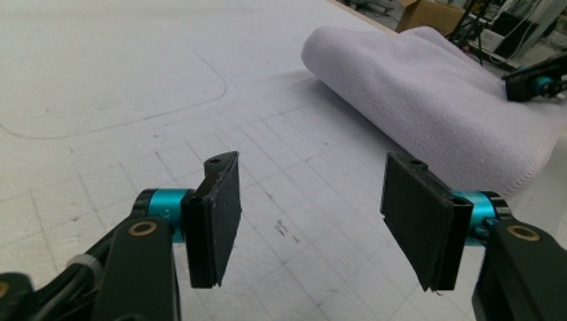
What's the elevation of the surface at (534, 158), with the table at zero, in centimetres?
4.7 cm
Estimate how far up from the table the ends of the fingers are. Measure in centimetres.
4.9 cm
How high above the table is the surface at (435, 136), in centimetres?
3.2 cm
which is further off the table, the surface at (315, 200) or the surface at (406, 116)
The surface at (406, 116)
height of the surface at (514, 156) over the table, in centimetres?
4.6 cm
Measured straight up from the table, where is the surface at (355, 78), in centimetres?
3.6 cm
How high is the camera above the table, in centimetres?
12.8 cm
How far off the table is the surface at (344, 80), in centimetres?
2.9 cm
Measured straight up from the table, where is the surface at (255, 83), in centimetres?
0.0 cm
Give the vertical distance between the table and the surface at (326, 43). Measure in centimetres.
4.6 cm
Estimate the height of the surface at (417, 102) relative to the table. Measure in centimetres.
4.2 cm
